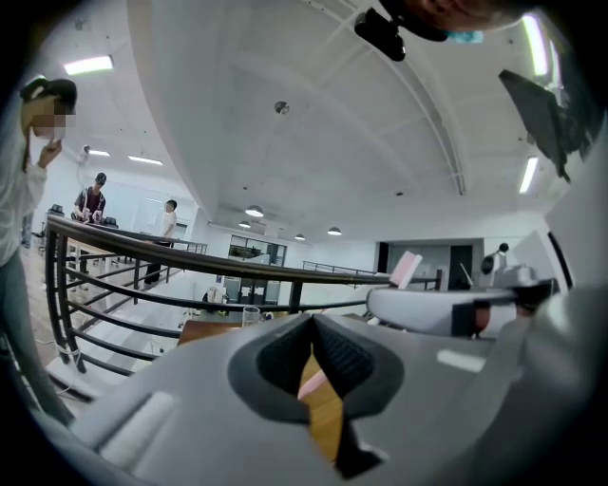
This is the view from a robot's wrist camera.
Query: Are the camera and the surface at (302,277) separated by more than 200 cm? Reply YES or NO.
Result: NO
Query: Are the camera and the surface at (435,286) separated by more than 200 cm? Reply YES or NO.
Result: YES
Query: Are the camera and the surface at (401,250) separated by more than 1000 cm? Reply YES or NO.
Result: NO
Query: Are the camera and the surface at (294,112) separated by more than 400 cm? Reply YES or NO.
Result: NO
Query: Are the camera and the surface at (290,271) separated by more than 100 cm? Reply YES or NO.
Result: NO
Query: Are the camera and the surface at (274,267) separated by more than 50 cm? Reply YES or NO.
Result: YES
